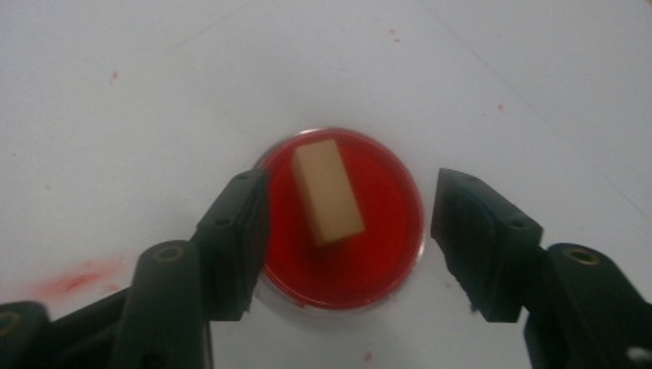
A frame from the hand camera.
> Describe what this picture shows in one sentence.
Two dark gripper fingers are on either side of a round red dish holding a tan rectangular block, on a white surface with some red marks.
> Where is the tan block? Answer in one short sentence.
The tan block is on a round red dish.
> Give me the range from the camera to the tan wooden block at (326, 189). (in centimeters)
11.6
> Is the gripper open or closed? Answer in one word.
Open
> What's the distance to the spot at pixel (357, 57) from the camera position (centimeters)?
17.9
